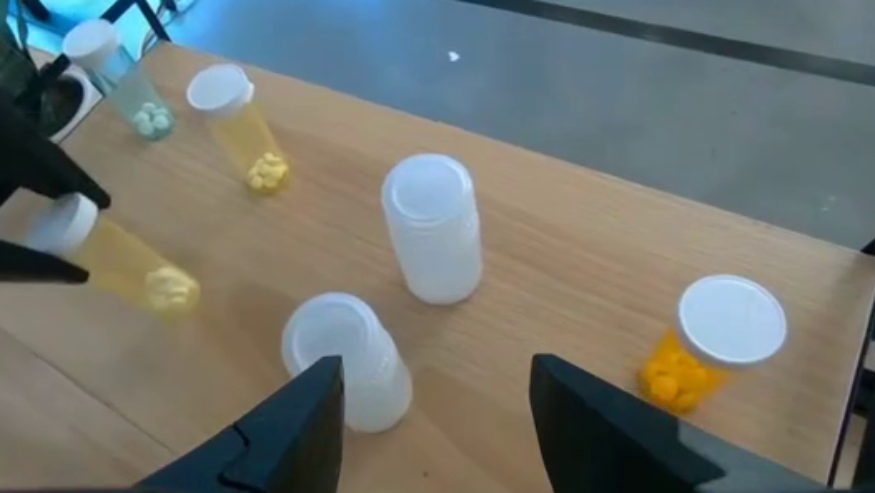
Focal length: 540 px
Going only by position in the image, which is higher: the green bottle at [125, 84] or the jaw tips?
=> the green bottle at [125, 84]
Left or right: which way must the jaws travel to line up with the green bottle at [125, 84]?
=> left
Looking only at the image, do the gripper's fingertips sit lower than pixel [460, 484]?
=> no
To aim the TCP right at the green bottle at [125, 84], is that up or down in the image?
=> up
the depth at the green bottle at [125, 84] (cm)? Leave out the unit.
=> 27.8
